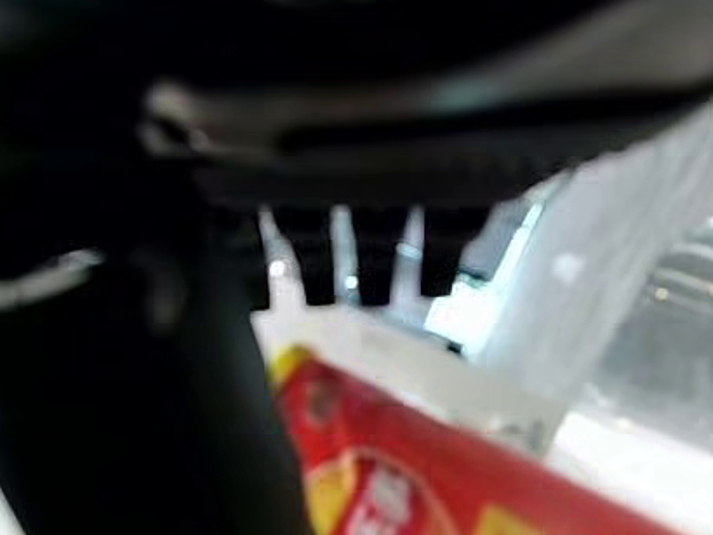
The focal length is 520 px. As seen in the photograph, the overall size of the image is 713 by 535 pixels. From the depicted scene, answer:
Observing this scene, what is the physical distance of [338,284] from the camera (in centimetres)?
15.8

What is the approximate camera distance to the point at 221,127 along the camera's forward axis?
55 mm

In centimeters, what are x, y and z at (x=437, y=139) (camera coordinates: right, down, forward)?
(0.9, -1.4, 6.0)

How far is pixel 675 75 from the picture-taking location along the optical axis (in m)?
0.053

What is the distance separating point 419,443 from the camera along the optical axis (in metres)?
0.102

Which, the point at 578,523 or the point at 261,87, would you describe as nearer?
the point at 261,87

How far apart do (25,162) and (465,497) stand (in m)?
0.087

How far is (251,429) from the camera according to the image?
61 millimetres

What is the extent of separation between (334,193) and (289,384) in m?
0.057

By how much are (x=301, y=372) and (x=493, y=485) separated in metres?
0.048

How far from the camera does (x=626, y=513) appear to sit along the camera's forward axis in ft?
0.343

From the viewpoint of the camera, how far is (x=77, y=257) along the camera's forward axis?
0.055 metres

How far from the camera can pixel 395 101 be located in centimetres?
5.4

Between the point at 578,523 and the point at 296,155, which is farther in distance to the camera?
the point at 578,523

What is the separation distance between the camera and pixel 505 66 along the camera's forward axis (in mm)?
51

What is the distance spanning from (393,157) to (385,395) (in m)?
0.065

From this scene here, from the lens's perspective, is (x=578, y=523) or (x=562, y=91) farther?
(x=578, y=523)

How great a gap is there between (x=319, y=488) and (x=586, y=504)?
54 mm

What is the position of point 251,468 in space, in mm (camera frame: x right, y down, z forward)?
(-12, 24, 61)

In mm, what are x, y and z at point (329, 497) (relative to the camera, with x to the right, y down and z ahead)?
(-5, 46, 101)
